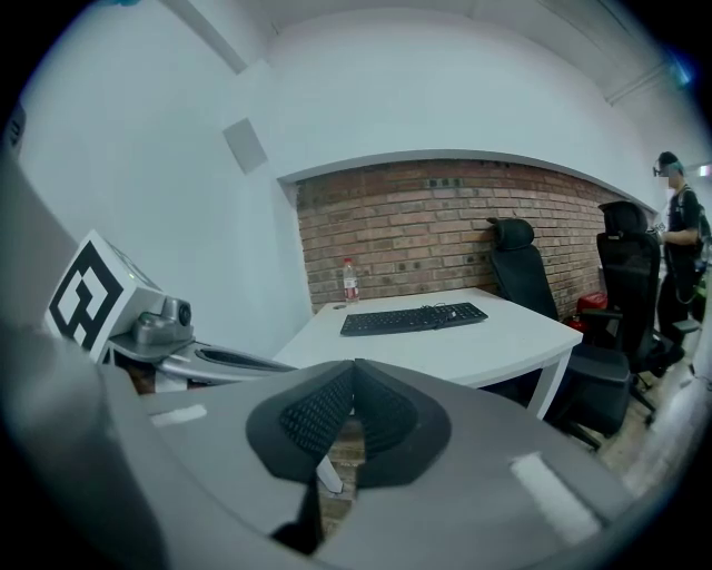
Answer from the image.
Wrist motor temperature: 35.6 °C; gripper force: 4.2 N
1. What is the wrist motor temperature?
The wrist motor temperature is 35.6 °C.
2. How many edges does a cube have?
A cube has 12 edges.
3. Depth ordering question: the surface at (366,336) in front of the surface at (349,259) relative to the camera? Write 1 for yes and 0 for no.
1
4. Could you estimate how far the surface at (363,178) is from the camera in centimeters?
79.3
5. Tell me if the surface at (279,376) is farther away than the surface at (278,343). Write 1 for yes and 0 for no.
0
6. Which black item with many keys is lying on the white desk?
A keyboard
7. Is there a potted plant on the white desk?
No, there isn't.
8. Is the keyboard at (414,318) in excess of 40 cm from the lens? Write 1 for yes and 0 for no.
1
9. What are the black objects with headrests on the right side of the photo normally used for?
They are chairs, used for sitting on.
